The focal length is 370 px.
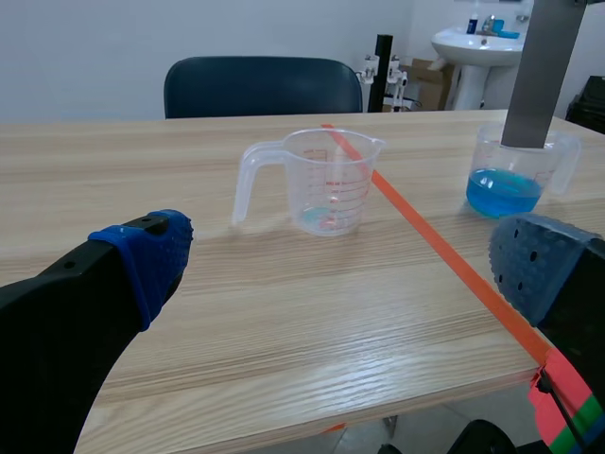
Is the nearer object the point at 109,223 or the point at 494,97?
the point at 109,223

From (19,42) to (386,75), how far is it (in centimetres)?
165.2

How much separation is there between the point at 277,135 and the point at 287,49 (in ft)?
4.802

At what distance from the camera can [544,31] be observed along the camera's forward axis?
337mm

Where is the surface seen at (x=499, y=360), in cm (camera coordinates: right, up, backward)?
(13.6, -8.9, -25.8)

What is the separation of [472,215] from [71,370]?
434 millimetres

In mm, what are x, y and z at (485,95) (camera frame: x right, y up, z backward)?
(1288, 996, -2646)

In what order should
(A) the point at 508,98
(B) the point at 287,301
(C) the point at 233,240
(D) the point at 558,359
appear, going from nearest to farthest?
(D) the point at 558,359, (B) the point at 287,301, (C) the point at 233,240, (A) the point at 508,98

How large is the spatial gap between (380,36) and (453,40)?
28.59 inches

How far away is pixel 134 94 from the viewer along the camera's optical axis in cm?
164.8

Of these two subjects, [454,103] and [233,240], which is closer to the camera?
[233,240]

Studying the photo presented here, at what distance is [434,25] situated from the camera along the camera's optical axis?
2.494 meters

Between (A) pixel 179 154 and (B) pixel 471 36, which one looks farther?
(B) pixel 471 36

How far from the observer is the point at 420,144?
2.046ft

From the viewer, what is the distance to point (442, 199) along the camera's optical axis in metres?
0.460

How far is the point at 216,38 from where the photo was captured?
1678mm

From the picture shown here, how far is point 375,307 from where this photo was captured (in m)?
0.296

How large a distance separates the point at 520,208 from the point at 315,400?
32.4 cm

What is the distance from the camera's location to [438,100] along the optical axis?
8.674ft

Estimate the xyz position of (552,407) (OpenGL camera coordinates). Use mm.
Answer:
(153, -108, -228)

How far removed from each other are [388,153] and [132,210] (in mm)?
376

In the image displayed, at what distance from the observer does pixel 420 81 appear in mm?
2633

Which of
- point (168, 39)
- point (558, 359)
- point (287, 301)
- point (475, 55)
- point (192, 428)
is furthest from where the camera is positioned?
point (475, 55)
